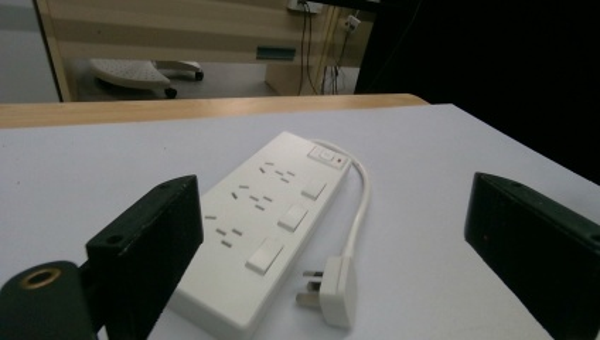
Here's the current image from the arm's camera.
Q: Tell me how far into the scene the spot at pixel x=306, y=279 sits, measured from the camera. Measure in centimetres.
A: 22.7
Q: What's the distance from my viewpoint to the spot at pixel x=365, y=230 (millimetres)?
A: 284
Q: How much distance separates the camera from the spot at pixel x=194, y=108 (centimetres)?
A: 44.5
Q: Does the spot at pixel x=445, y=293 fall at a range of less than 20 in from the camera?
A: Yes
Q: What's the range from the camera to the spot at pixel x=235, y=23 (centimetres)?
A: 133.3
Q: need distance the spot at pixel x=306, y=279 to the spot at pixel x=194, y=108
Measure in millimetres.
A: 318
